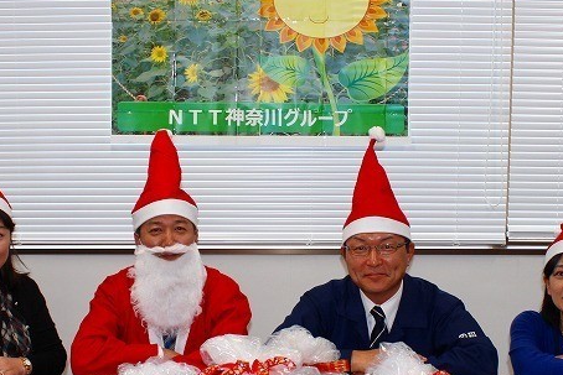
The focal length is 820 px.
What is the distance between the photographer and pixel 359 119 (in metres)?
3.20

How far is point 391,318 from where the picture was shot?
2.31 m

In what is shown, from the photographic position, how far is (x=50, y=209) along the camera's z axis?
324 cm

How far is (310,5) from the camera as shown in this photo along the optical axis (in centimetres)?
319

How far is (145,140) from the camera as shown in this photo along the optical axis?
10.5 feet

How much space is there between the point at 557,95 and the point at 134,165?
5.48 feet

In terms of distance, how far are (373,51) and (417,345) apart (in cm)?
134

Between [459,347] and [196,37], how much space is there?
1.67m

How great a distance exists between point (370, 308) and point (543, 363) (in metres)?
0.51

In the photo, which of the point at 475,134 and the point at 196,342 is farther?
the point at 475,134

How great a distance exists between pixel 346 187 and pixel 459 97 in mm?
558

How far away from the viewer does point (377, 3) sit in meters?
3.19

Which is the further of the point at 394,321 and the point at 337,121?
the point at 337,121

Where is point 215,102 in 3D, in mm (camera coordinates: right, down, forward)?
(-256, -329, 3200)

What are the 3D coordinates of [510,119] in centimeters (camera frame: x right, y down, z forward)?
(89, -26, 324)

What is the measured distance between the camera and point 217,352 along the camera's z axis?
1566mm

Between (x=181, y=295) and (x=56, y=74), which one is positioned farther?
(x=56, y=74)

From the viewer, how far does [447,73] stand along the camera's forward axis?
127 inches

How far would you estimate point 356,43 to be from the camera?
319cm

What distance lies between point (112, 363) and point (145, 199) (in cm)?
55

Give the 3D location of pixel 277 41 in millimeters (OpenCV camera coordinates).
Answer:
(-17, -559, 3197)
